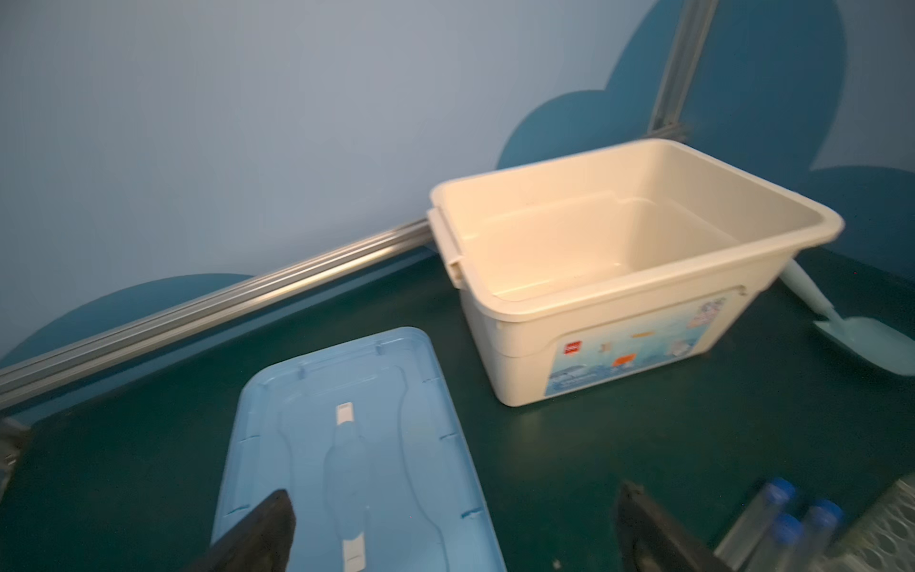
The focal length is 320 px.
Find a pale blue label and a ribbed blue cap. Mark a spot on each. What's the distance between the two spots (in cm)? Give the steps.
Pale blue label: pixel (598, 354), depth ≈ 30.8 cm
Ribbed blue cap: pixel (786, 529), depth ≈ 26.2 cm
Offset in the image plane ≈ 18.5 cm
Depth offset = 30.8 - 26.2 = 4.6 cm
Total distance = sqrt(offset in the image plane^2 + depth offset^2) = sqrt(18.5^2 + 4.6^2) = 19.1 cm
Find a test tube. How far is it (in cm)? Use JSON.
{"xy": [741, 539], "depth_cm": 26.6}
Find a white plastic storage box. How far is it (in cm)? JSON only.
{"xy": [611, 253], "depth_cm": 49.3}
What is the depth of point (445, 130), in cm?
46.5
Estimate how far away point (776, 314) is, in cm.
42.2
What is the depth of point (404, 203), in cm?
49.5
